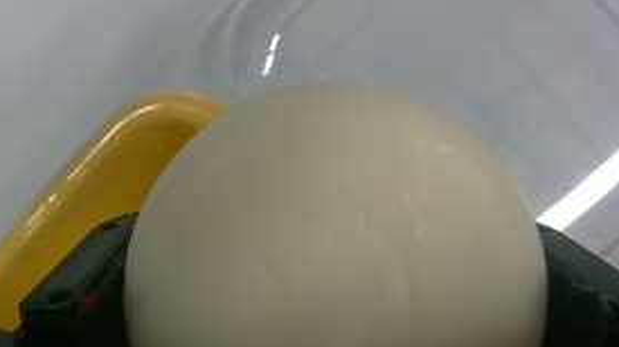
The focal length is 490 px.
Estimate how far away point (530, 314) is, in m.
0.075
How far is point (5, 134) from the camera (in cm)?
16.3
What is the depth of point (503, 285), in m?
0.072
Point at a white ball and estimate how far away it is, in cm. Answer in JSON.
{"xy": [336, 271], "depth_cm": 6.9}
